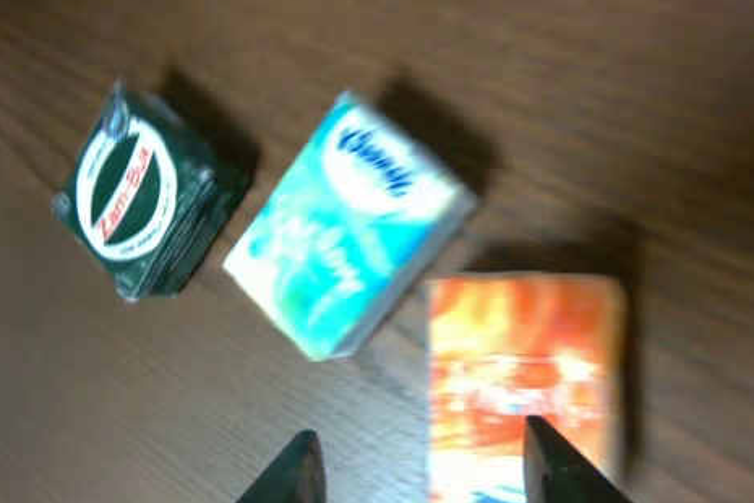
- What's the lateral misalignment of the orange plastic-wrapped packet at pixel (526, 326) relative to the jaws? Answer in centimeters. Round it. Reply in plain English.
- The left/right displacement of the orange plastic-wrapped packet at pixel (526, 326) relative to the tool tip is 3 cm to the right.
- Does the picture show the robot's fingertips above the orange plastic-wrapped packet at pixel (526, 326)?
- No.
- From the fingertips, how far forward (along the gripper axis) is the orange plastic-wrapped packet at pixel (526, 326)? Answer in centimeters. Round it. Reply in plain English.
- Only counting the approach direction, the orange plastic-wrapped packet at pixel (526, 326) is forward of the fingertip plane by 6 cm.
